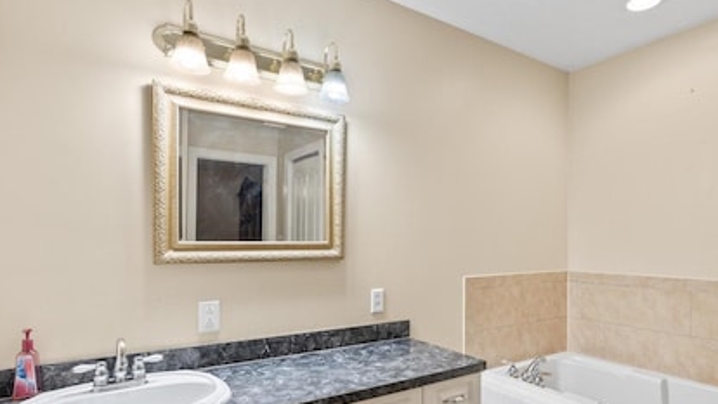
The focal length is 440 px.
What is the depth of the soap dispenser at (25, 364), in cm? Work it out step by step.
Edge pixels: (30, 328), (24, 399)
Physical size ≈ 21.9 cm
Apparent size = √((30 − 24)² + (399 − 328)²) = 71 px
Depth = focal length × physical size ÷ apparent size = 440 × 21.9 ÷ 71 = 135.7 cm
